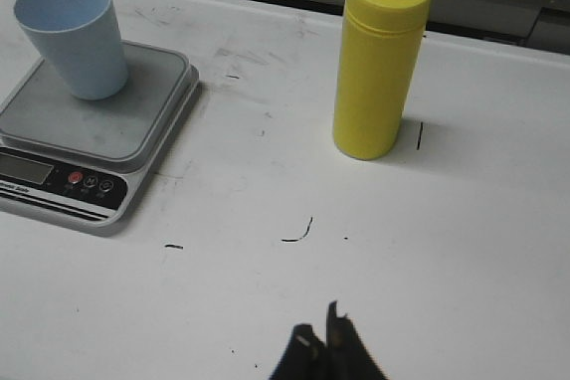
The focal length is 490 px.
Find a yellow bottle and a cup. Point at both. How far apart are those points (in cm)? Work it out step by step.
Yellow bottle: pixel (383, 29), depth ≈ 34.6 cm
Cup: pixel (74, 33), depth ≈ 37.8 cm
Difference in the image plane ≈ 23.3 cm
Depth difference = 37.8 − 34.6 = 3.2 cm
Distance = √(difference in the image plane² + depth difference²) = √(23.3² + 3.2²) = 23.5 cm
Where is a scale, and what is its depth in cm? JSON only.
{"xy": [78, 158], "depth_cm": 43.3}
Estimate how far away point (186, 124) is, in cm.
49.2
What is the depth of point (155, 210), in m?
0.44
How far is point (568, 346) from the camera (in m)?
0.39
